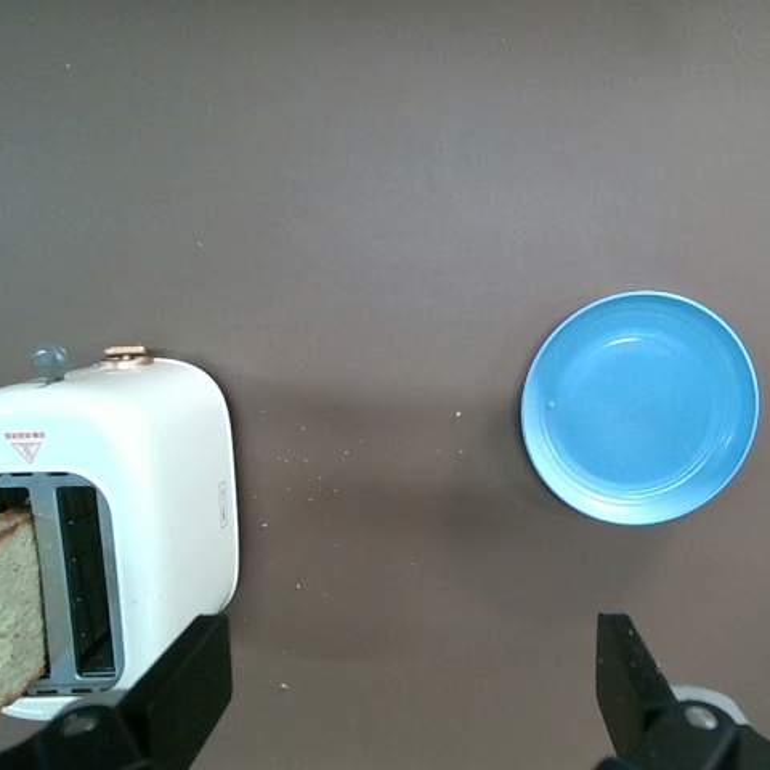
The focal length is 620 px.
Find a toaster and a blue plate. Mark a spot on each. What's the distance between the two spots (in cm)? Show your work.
Toaster: pixel (116, 448), depth: about 37.5 cm
Blue plate: pixel (639, 405), depth: about 53.6 cm
Difference across the image: about 36.5 cm
Depth difference = 53.6 - 37.5 = 16.1 cm
Straight-line distance = sqrt(difference across the image^2 + depth difference^2) = sqrt(36.5^2 + 16.1^2) = 39.9 cm
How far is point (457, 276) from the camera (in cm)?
52.3
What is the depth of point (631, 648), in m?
0.129
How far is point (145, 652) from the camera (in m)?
0.397
